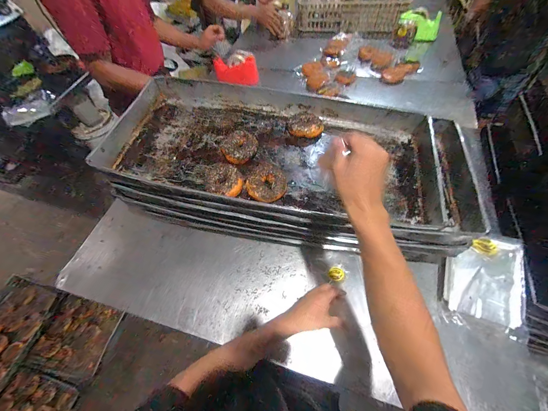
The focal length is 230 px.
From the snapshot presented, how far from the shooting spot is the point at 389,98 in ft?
3.268

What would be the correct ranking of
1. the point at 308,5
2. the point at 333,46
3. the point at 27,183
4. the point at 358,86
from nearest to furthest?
the point at 27,183 < the point at 358,86 < the point at 333,46 < the point at 308,5

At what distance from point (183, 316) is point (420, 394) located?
53.2cm

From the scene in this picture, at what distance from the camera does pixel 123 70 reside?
62.6 cm

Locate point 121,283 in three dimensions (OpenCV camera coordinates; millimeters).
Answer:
(-434, 222, 656)

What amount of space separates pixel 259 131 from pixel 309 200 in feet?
0.865

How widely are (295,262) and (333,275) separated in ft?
0.355

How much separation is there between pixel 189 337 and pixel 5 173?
0.499 m

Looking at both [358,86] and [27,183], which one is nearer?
[27,183]

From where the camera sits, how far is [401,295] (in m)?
0.285

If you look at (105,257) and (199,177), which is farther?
(105,257)

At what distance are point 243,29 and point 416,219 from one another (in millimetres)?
1593

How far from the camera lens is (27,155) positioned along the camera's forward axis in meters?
0.423

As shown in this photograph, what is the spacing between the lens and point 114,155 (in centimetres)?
62.2

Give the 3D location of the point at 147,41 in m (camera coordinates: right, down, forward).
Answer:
(-0.520, -0.674, 0.949)

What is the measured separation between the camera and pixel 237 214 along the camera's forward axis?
58.3cm

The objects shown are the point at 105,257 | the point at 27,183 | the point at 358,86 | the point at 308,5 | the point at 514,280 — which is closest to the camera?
the point at 27,183

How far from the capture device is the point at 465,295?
54.6 centimetres

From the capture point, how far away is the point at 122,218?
0.761m

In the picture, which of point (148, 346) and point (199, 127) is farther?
point (199, 127)

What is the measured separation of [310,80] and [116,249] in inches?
41.83

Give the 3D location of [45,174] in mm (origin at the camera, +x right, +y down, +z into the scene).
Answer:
(-480, -66, 484)

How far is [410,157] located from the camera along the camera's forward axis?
2.112ft
